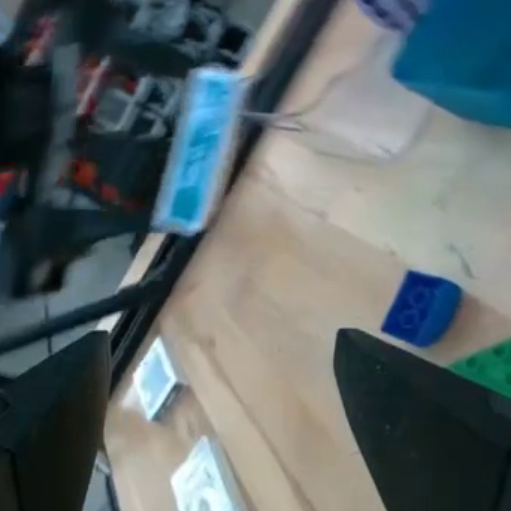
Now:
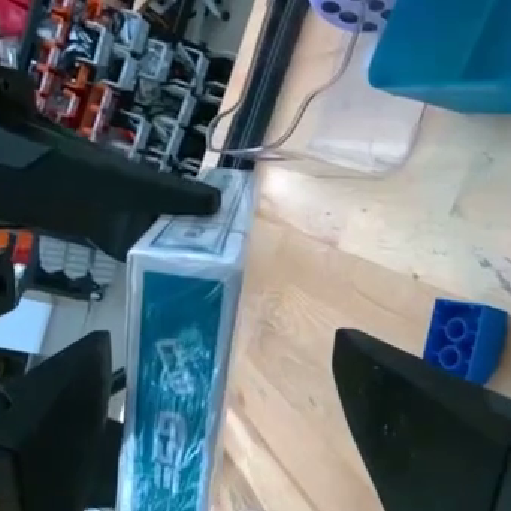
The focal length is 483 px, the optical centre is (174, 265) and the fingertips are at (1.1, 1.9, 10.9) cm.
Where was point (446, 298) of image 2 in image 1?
[414, 270]
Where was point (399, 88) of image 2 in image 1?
[416, 84]
